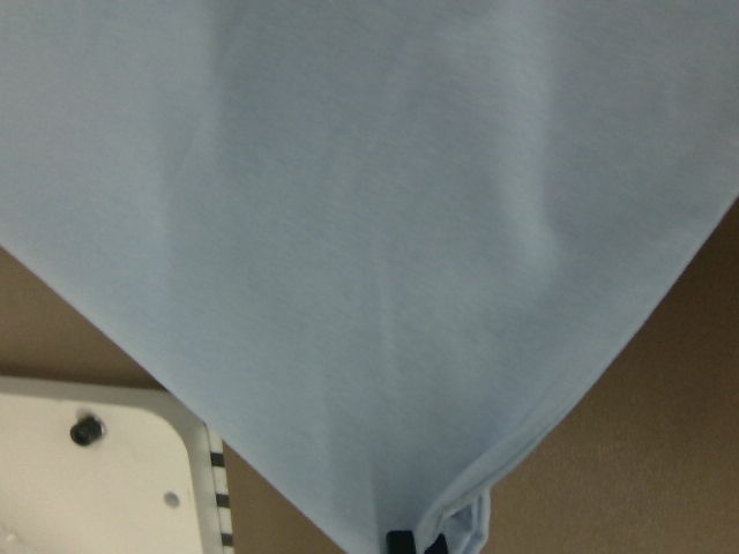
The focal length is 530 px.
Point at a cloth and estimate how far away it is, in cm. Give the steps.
Pixel: (370, 231)
Edge pixels: (39, 277), (677, 277)
Apparent span = 677 - 39 = 638 px
Actual span ≈ 21.4 cm
Depth = focal length * actual span / apparent span = 530 * 21.4 / 638 = 17.8 cm
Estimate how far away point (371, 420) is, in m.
0.17
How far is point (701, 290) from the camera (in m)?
0.16
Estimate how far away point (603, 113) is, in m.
0.16
